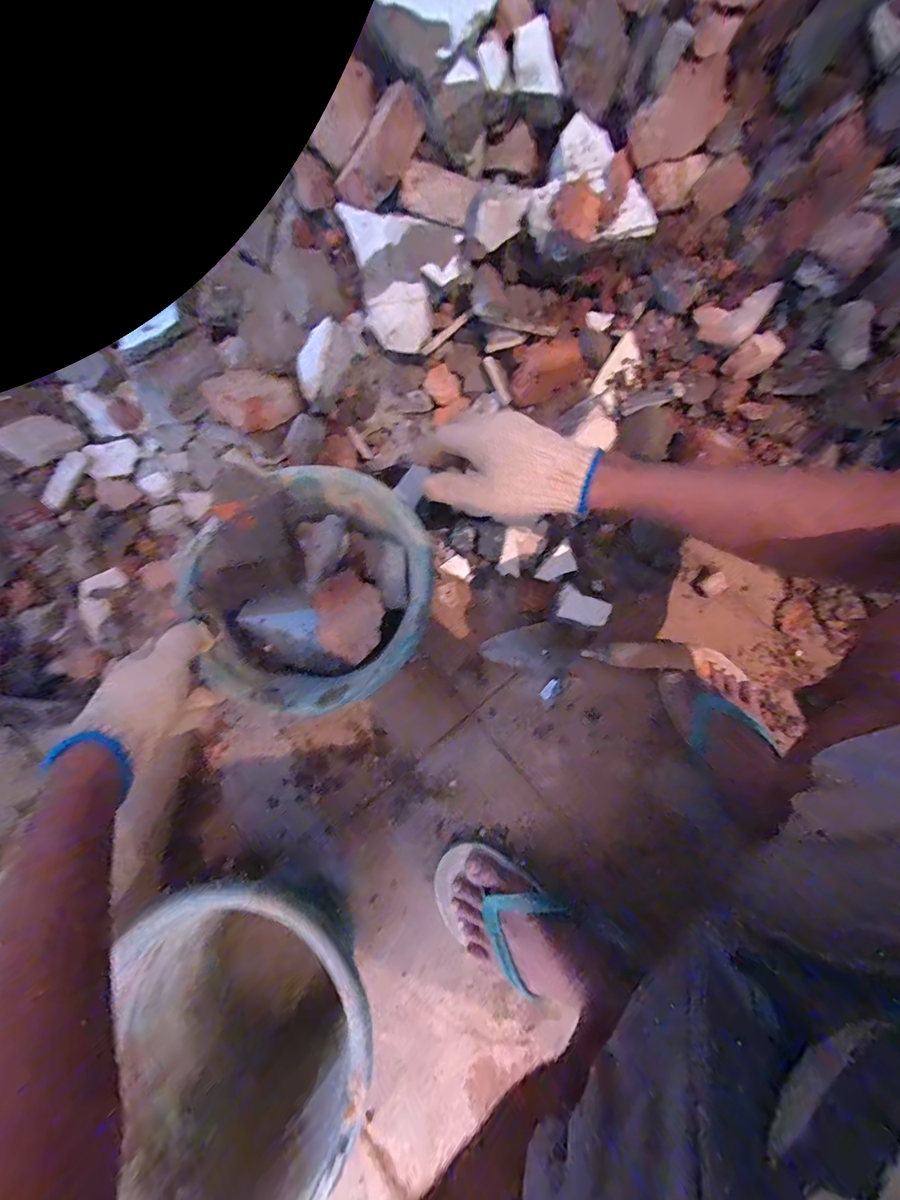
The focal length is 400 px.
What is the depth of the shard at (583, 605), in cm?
54.5
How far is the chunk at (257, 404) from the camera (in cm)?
50.9
